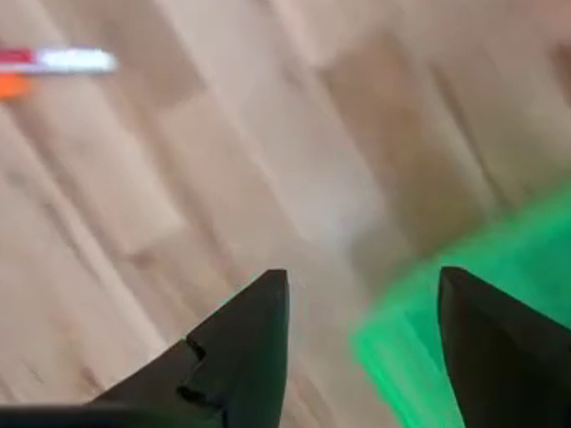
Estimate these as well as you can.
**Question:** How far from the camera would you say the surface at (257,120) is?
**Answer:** Around 24.4 cm.

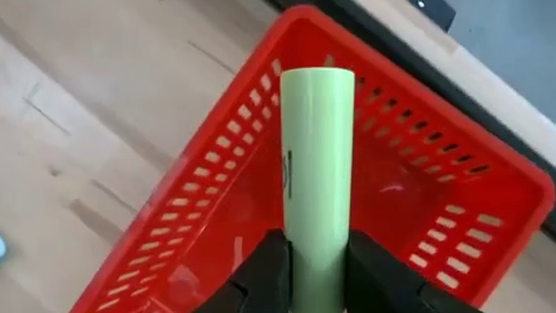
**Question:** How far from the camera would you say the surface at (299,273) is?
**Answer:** Around 9.0 cm.

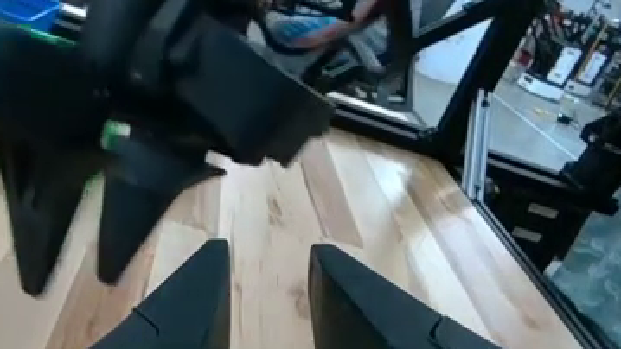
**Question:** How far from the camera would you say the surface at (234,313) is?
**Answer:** Around 35.3 cm.

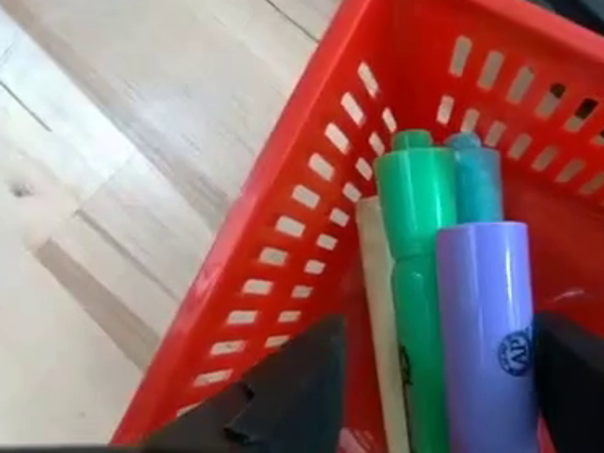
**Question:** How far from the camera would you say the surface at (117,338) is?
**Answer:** Around 16.0 cm.

